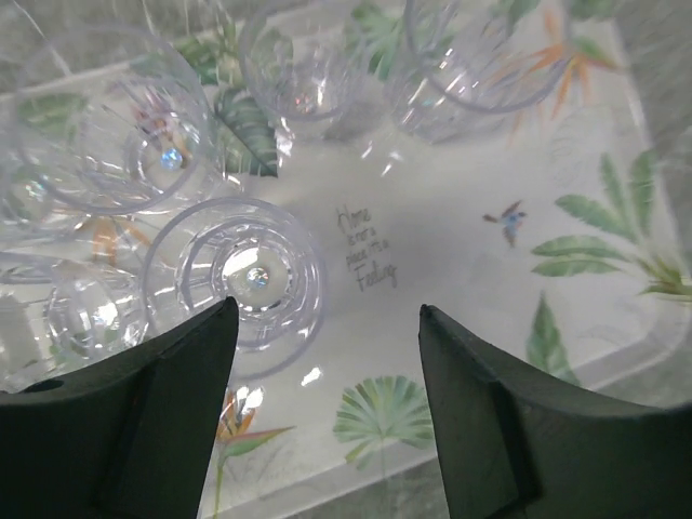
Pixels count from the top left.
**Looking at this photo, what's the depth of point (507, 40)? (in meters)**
0.295 m

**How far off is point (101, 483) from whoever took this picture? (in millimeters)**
70 mm

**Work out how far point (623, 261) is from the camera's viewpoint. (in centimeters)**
31.0 cm

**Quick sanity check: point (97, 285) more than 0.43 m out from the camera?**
no

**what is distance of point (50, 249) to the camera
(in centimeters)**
26.7 cm

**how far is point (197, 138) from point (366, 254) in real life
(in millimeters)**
133 mm

